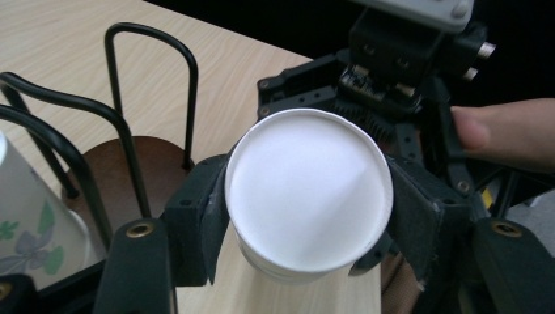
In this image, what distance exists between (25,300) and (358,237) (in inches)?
2.99

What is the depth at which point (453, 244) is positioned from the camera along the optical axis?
0.228 ft

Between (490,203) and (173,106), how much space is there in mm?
1596

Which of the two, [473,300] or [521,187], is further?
[521,187]

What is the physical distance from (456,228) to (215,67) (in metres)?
0.401

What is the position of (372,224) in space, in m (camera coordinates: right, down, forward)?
(0.028, 0.020, 0.083)

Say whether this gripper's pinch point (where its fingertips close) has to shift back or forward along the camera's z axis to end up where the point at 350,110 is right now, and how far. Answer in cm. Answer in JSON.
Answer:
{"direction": "forward", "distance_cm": 5.8}

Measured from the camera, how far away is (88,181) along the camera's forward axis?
0.128 m

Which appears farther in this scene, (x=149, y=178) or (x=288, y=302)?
(x=149, y=178)

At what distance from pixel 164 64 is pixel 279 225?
1.229 ft

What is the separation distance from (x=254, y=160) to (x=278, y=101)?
0.094m

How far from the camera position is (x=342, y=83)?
16.9 centimetres

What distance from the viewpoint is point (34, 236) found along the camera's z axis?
11.5cm

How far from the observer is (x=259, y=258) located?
0.083 m

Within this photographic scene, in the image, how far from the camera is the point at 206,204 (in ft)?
0.249

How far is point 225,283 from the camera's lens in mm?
218

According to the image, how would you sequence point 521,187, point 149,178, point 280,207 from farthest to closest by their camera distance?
point 521,187 → point 149,178 → point 280,207

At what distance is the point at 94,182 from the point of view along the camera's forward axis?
0.132m

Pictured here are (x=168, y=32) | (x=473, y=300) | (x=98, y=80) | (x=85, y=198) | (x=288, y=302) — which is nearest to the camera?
(x=473, y=300)

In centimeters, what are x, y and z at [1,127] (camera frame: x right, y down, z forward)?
(-25.6, -2.8, 26.2)

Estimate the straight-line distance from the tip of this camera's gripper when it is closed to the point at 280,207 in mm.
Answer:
32

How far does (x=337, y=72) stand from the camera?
0.184 metres

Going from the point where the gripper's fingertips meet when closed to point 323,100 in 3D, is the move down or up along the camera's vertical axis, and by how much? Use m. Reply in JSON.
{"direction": "up", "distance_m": 0.042}

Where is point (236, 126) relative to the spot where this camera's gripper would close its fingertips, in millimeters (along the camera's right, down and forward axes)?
(-59, -45, 228)

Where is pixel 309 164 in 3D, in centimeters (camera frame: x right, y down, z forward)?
(1.0, 0.2, 8.7)

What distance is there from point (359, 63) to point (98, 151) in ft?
0.767

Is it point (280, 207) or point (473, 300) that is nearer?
point (473, 300)
